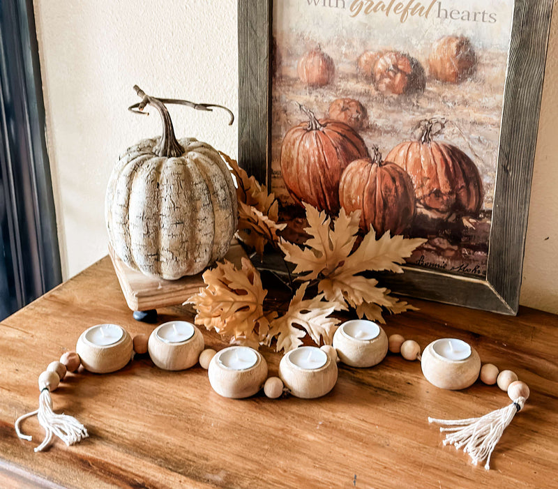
### From where this photo was taken, how far away is the white distressed pumpkin at (171, 204) (cm)?
89.8

### For a 17 centimetres opening, is the white distressed pumpkin at (171, 204) narrow enough?
Yes

### what is distance between the white distressed pumpkin at (171, 204) and the wooden pumpkin stand at (160, 289)
Give it in cm.
9.5

### Quick one: the wooden pumpkin stand or the white cotton tassel at (483, 427), which is farther out from the camera?
wooden pumpkin stand

